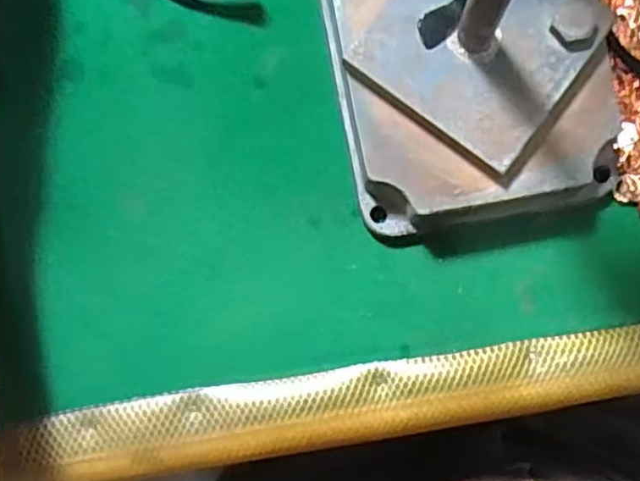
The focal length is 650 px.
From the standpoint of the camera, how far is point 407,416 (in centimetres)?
28.7

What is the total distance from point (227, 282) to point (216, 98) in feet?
0.28

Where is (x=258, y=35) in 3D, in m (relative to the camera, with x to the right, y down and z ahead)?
(-0.027, -0.093, 0.306)

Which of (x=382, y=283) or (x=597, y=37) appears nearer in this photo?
(x=597, y=37)

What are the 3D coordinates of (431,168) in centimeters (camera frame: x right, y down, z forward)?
(4.6, -2.9, 26.3)

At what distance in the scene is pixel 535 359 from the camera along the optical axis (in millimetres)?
281

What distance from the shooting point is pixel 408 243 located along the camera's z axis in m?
0.29

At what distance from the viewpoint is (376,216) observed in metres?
0.29

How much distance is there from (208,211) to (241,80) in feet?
0.20

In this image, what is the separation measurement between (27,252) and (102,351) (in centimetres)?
5.6

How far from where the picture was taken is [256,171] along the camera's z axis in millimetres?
299

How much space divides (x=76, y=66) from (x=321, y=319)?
162 mm

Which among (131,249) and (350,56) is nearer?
(350,56)

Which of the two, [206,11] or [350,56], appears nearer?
[350,56]

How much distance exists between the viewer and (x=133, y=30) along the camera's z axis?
0.31 meters

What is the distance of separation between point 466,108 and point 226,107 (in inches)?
4.40

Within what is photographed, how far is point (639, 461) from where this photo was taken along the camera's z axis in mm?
396

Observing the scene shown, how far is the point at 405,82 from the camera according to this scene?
258 mm

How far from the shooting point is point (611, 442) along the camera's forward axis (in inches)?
15.90

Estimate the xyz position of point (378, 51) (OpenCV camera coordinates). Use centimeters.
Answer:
(2.4, -7.4, 26.0)

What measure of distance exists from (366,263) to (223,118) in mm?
92
